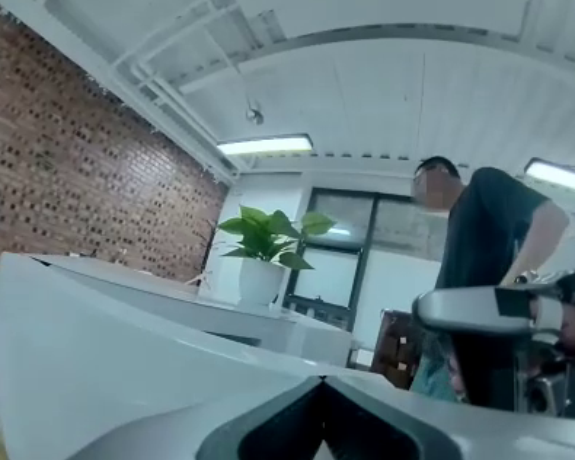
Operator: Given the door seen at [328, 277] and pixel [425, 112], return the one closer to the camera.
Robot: Pixel [425, 112], it seems.
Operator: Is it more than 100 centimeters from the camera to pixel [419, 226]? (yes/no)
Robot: yes
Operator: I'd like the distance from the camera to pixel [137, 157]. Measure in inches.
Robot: Close to 96.9 inches.
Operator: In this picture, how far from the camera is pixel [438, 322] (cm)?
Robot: 11.4 centimeters from the camera.
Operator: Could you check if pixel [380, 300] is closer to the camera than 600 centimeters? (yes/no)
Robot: yes
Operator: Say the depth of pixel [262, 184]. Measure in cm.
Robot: 356.1 centimeters, roughly.
